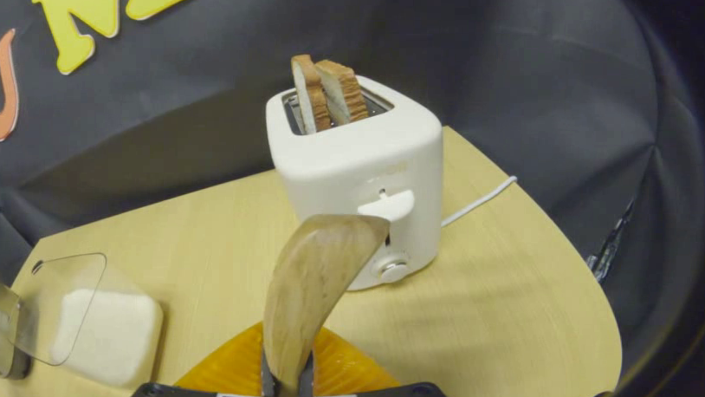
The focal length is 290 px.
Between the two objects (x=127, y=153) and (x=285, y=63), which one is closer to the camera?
(x=285, y=63)

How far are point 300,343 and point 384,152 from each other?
5.06 inches

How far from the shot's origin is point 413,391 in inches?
2.76

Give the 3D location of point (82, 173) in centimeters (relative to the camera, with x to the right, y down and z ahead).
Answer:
(-54.4, -7.6, 39.0)

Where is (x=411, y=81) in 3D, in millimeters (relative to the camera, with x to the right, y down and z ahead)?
(96, -193, 383)

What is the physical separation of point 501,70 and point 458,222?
11.17 inches

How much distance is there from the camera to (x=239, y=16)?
27.0cm

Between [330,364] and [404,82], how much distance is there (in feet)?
1.315

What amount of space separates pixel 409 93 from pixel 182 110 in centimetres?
33.7

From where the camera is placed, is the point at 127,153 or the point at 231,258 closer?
the point at 231,258

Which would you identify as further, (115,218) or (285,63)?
(115,218)

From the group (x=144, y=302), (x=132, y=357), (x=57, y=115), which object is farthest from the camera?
(x=57, y=115)

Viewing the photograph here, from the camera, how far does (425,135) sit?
175 millimetres

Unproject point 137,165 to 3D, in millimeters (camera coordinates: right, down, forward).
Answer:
(-380, -77, 405)

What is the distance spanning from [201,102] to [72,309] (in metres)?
0.402

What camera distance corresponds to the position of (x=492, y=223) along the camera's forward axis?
290mm

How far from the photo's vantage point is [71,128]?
32.0cm

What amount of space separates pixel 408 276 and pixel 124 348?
0.276 m

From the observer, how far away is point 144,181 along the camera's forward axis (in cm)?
43.4

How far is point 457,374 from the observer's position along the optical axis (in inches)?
6.75

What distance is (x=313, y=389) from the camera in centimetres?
7.5

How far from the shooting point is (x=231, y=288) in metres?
0.274

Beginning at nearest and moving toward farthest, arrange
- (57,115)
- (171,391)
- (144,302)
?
(171,391) → (144,302) → (57,115)
